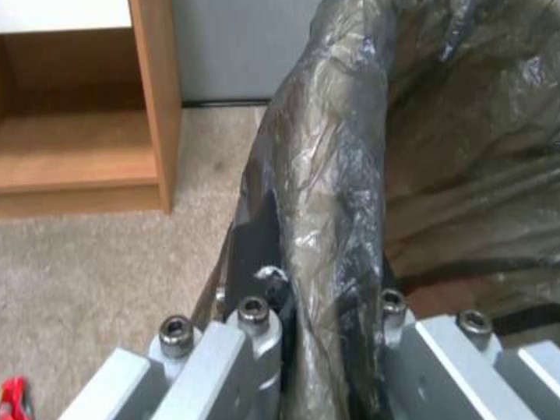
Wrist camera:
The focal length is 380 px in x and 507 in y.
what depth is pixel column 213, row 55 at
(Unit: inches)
35 in.
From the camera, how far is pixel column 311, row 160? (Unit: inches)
4 in.
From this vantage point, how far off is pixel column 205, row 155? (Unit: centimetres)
82 cm.
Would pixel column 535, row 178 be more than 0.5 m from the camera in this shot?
No.
